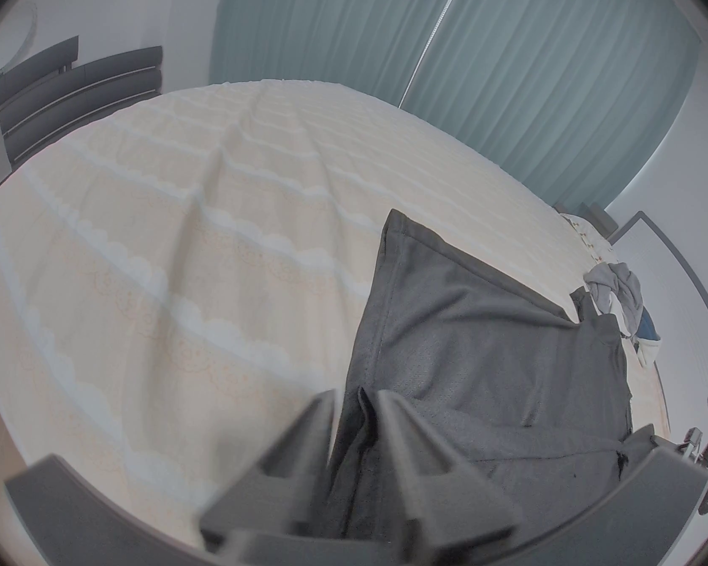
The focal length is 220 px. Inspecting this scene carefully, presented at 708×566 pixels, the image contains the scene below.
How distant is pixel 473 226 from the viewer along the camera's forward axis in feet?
0.978

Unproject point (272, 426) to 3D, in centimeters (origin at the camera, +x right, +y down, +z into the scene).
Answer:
(-3.9, 7.0, 9.1)

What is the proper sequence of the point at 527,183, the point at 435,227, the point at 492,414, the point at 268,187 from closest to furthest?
1. the point at 492,414
2. the point at 268,187
3. the point at 435,227
4. the point at 527,183

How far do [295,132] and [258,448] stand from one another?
377mm

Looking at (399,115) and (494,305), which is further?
(399,115)

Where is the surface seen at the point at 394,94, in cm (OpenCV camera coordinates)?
(25.0, -118.3, 110.0)

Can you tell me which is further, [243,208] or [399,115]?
[399,115]

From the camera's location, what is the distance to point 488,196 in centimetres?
44.1

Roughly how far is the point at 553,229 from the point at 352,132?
0.763 meters

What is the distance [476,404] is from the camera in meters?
0.125

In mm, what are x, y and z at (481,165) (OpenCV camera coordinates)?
(485, -447, 699)

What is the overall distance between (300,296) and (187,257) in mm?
81

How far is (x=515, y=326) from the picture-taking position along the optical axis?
0.186 metres

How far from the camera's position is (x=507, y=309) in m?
0.188

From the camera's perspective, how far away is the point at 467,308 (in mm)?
170

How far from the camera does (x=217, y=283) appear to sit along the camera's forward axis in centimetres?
12.3

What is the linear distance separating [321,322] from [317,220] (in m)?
0.093

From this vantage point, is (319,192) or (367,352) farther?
(319,192)

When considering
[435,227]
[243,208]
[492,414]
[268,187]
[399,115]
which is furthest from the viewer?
[399,115]

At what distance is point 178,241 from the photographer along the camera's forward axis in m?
0.124

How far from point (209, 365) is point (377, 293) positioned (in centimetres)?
11.5

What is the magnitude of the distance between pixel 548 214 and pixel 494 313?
1.015 meters

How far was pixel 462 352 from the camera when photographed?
14.7 centimetres
